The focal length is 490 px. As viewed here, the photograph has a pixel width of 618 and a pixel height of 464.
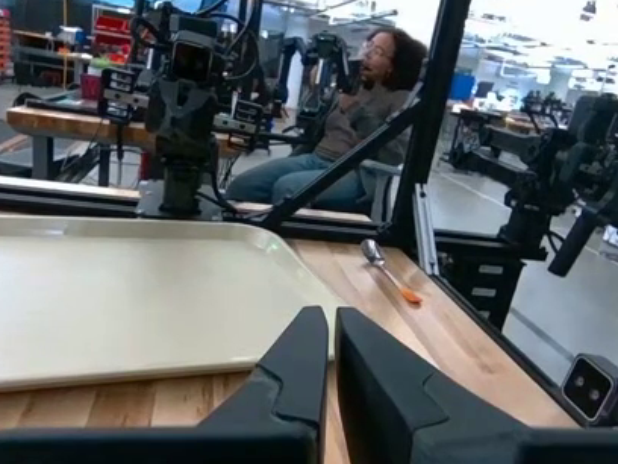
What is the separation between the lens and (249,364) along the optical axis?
40.9cm

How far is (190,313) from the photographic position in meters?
0.499

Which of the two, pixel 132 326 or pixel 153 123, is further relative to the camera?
pixel 153 123

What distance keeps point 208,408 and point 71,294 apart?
0.726ft

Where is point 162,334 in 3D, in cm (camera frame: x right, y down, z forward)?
(-13.7, 9.6, 45.2)

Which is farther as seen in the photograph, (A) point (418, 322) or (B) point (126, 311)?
(A) point (418, 322)

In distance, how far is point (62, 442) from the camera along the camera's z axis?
0.114ft

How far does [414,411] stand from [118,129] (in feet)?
5.404

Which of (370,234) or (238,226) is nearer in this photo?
(238,226)

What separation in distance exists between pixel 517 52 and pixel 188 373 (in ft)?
17.861

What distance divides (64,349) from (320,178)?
464mm

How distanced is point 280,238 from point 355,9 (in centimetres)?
477.9

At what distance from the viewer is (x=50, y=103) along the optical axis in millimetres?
1750

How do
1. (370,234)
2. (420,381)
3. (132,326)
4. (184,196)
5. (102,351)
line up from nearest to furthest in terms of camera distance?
(420,381), (102,351), (132,326), (184,196), (370,234)

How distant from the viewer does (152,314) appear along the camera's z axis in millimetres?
483

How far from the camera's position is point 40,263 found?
54.8cm

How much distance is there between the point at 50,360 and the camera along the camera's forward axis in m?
0.386

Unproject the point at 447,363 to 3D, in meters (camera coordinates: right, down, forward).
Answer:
(0.139, 0.132, 0.494)

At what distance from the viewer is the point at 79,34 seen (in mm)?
4790

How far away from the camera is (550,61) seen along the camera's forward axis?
16.275 feet

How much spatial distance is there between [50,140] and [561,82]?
16.129 ft

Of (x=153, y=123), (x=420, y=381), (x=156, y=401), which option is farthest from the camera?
(x=153, y=123)

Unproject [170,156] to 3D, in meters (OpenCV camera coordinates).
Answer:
(-0.205, -0.110, 0.722)
